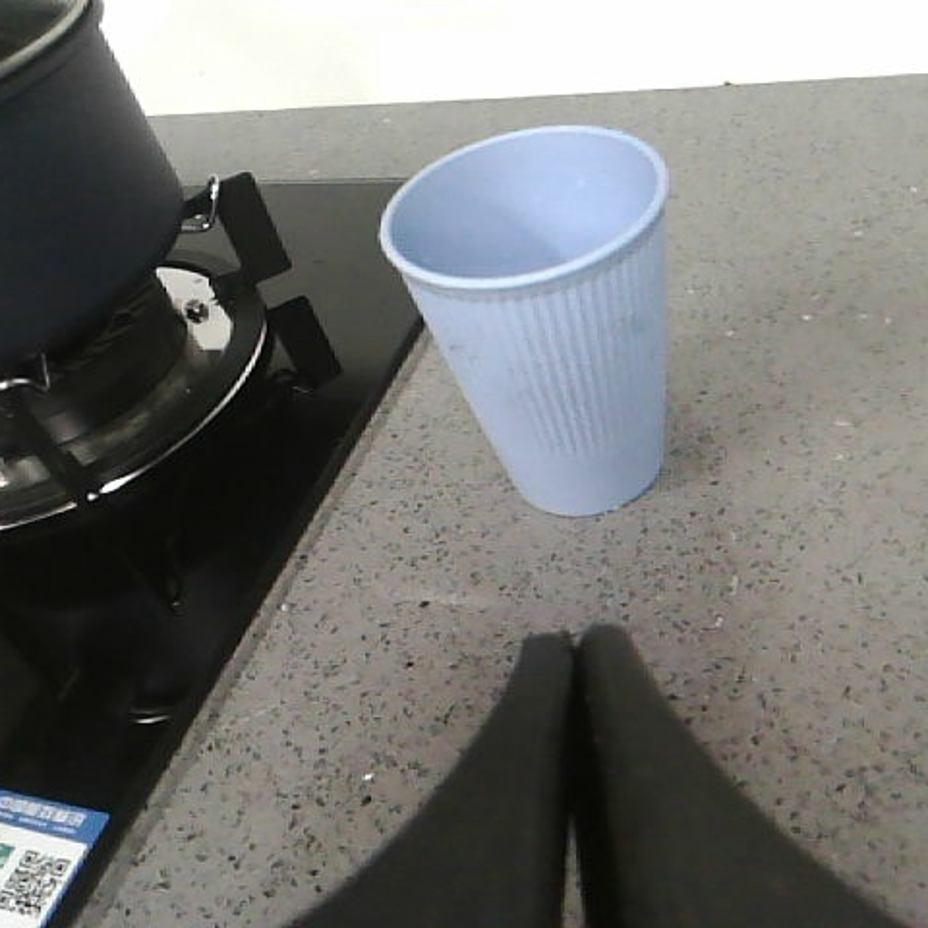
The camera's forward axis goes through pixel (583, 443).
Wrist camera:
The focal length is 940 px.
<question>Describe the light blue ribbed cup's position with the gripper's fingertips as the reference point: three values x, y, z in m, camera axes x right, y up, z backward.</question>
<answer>(-0.019, 0.096, -0.190)</answer>
